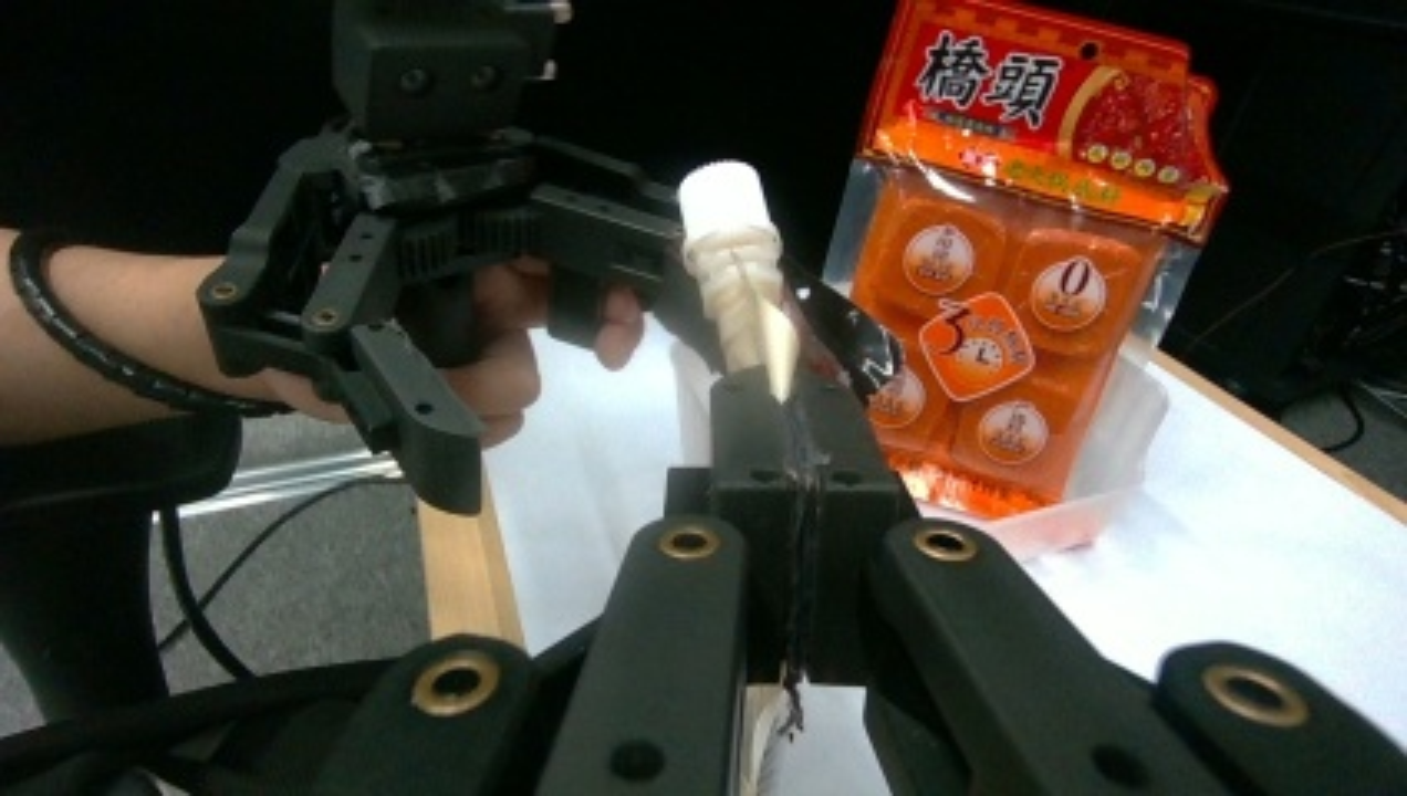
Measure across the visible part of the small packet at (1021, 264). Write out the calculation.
Actual span ~ 17.6 cm
Edges: (842, 218), (1172, 304)
Span in the image = sqrt((1172 - 842)**2 + (304 - 218)**2) = 341 px
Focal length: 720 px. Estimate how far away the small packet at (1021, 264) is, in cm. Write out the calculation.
Depth = focal length * actual span / span in the image = 720 * 17.6 / 341 = 37.2 cm
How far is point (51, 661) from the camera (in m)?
0.413
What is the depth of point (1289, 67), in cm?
119.6
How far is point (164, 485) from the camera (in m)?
0.371
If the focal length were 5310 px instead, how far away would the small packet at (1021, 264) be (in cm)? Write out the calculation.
Depth = focal length * actual span / span in the image = 5310 * 17.6 / 341 = 274.1 cm
